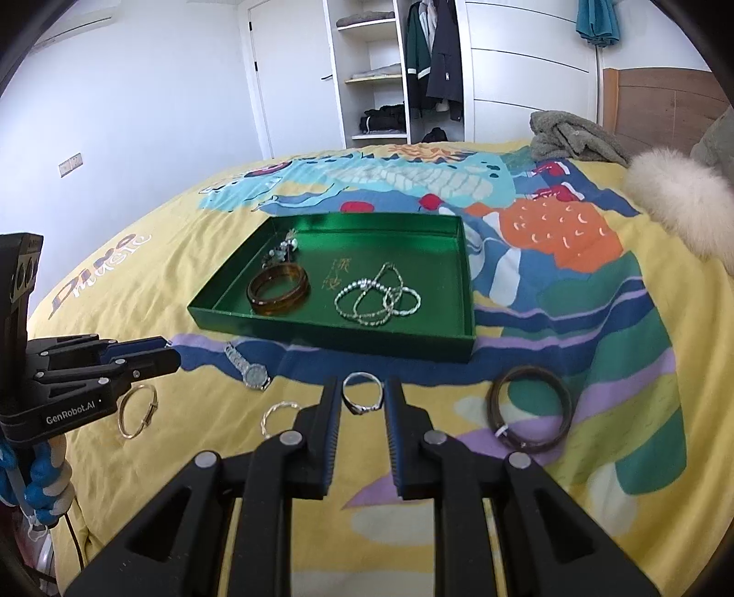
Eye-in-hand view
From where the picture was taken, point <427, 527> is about thirteen centimetres away.
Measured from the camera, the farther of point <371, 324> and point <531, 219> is point <531, 219>.
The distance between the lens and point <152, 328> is thirty-two centimetres.
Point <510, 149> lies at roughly eighty-three centimetres from the camera.
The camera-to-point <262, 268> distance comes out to thirty-seven centimetres.
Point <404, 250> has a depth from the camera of thirty-six centimetres.
